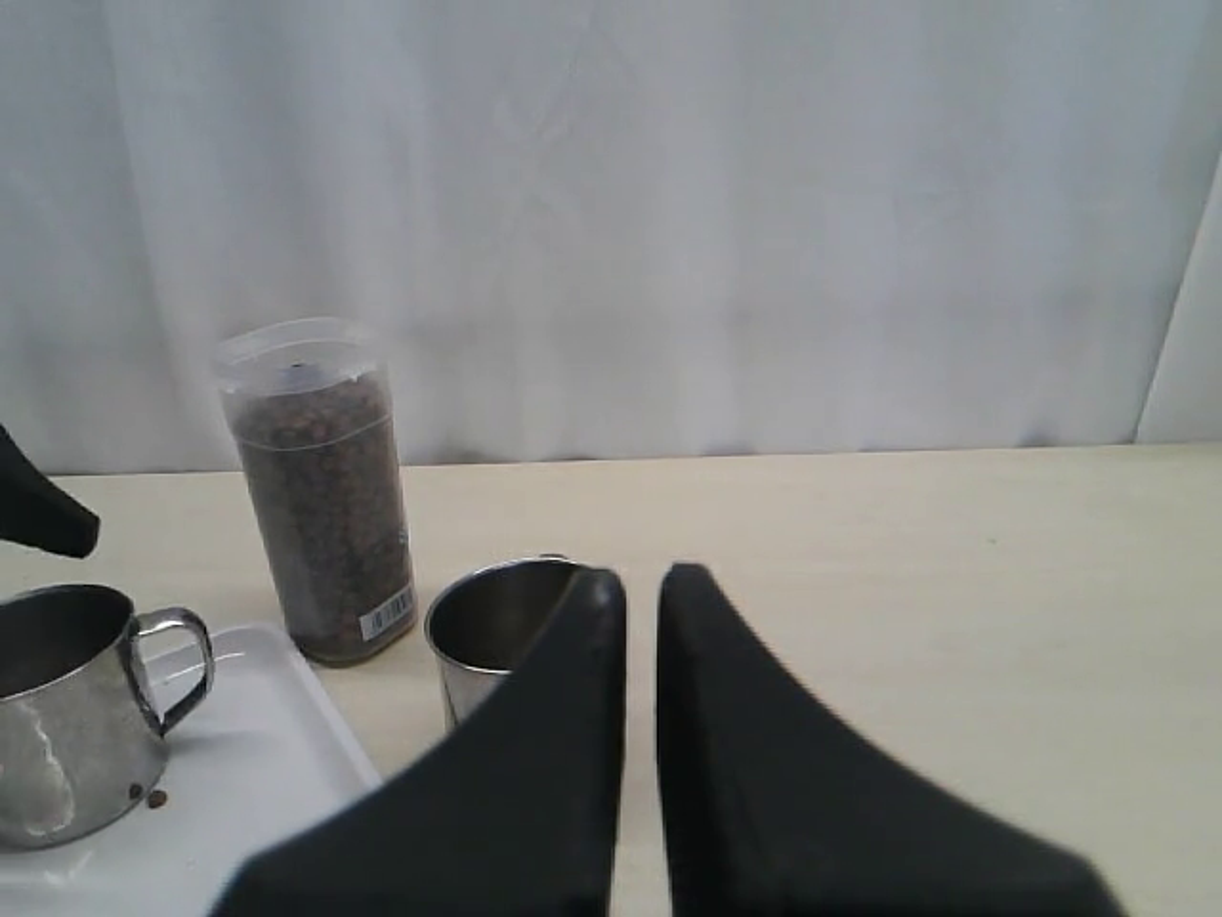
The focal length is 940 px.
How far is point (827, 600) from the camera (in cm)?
53.5
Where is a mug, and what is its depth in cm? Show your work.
Position in the image: (83, 730)
Edge pixels: (107, 589), (107, 822)
Size in the image = 822 - 589 = 233 px
Physical size: about 9.9 cm
Distance from the camera = focal length * physical size / size in the image = 940 * 9.9 / 233 = 39.9 cm
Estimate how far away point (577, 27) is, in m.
0.587
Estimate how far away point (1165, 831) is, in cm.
37.1
